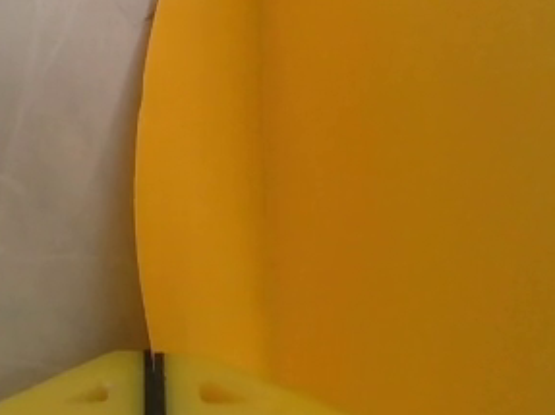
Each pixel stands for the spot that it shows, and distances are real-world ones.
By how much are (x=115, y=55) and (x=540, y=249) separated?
5.5 cm

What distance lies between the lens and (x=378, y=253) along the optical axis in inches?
4.25

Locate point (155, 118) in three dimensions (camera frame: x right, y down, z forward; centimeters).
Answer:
(-1.5, -1.1, 9.5)

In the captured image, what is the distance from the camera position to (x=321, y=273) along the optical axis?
4.47 inches

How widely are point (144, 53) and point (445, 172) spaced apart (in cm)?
4.1

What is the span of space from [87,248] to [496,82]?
2.06 inches

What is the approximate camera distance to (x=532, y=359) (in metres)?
0.099

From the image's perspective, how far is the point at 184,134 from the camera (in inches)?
3.94

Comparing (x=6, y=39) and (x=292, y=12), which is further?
(x=292, y=12)

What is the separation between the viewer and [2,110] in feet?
0.251

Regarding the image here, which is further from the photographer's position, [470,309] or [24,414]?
[470,309]

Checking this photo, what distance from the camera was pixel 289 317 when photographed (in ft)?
0.387

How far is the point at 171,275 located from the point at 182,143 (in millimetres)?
17

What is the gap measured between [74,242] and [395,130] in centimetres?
4.4

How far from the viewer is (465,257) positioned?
0.101 m

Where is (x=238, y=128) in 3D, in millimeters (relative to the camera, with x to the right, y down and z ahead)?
(-6, -11, 109)

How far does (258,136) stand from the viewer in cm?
11.2

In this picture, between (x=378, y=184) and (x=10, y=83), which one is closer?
(x=10, y=83)

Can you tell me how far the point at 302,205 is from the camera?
0.113m

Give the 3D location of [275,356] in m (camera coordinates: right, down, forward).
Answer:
(-0.001, 0.022, 0.121)

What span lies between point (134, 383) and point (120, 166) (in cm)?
2.6
